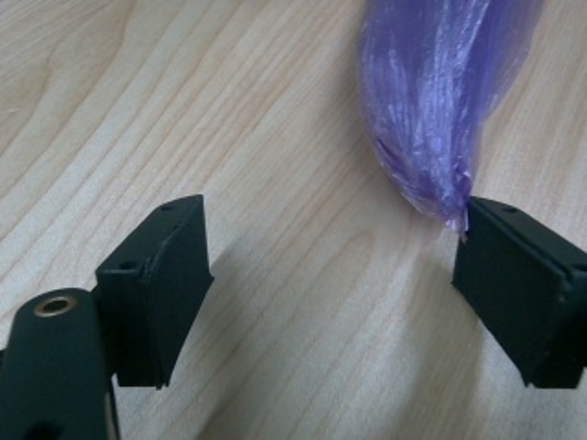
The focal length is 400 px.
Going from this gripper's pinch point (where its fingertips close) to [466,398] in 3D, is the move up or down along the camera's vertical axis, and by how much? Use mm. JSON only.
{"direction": "down", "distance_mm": 34}

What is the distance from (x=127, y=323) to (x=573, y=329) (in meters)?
0.074

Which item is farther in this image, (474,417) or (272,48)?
(272,48)

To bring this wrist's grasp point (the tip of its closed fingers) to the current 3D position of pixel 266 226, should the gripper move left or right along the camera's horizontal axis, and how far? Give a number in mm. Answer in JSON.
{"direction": "left", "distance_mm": 19}

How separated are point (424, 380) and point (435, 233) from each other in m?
0.040

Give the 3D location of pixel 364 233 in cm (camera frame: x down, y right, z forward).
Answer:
(0.4, 2.0, 11.2)

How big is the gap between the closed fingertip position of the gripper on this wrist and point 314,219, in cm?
1.0

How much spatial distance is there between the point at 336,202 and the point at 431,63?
1.75 inches

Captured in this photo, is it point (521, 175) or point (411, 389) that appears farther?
point (521, 175)

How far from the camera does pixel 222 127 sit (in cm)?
13.0

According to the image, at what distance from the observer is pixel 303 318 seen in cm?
10.2

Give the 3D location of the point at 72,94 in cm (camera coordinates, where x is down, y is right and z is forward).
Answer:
(-4.3, -7.6, 13.8)

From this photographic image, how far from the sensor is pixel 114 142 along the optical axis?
0.420 feet

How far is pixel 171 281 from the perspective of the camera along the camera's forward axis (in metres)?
0.074

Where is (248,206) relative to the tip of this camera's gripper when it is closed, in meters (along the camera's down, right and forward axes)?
(-0.012, -0.025, 0.003)

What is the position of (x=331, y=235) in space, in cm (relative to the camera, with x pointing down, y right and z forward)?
(0.4, 1.1, 11.2)

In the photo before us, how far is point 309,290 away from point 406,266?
27mm

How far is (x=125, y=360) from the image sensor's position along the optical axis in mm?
69

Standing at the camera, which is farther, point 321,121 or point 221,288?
point 321,121

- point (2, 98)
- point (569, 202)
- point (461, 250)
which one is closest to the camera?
point (461, 250)

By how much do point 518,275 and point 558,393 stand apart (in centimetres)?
4.1

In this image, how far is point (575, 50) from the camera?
0.145m

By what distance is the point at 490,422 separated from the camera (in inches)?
3.52

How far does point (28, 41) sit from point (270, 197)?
0.115 m

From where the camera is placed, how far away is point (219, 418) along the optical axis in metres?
0.091

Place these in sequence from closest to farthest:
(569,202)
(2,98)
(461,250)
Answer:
(461,250) → (569,202) → (2,98)

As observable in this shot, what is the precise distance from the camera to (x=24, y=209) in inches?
4.63
